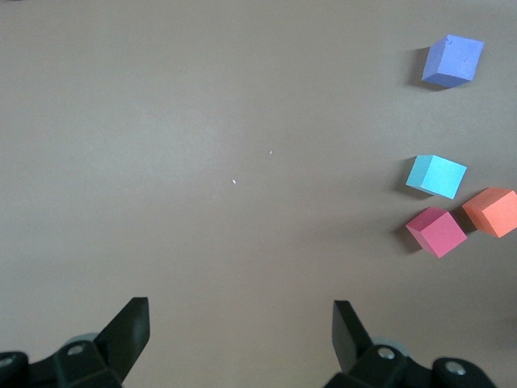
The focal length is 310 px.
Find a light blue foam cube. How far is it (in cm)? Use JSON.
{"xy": [437, 175], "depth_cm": 53.6}
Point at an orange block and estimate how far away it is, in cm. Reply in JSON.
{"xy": [490, 210], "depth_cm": 53.6}
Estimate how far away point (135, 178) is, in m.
0.610
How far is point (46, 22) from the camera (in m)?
0.583
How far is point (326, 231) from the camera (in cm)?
61.1
